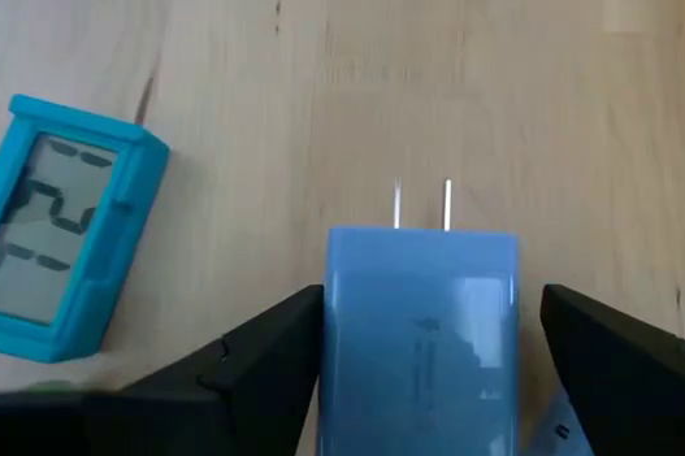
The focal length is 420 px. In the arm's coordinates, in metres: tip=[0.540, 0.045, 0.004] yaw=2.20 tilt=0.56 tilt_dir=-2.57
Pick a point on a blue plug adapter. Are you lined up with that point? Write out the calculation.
Blue plug adapter: pixel (421, 339)
Where the gripper would land: (441, 305)
Error right in the image ≈ -0.006 m
Error up in the image ≈ -0.008 m
Image right, in the arm's axes = (cos(yaw), sin(yaw)) = (cos(2.20), sin(2.20)) = (-0.589, 0.808)
Image up, in the arm's axes = (-sin(yaw), cos(yaw)) = (-0.808, -0.589)
Move = error right × image right + error up × image up = -0.006 × (-0.589, 0.808) + (-0.008) × (-0.808, -0.589) = (0.010, 0.000) m
Target = tip + move = (0.540, 0.045) + (0.010, 0.000) = (0.550, 0.045) m
Length of the move = √(0.010² + 0.000²) = 0.010 m
Lined up (within 0.02 m)? 0.010 < 0.02, so yes
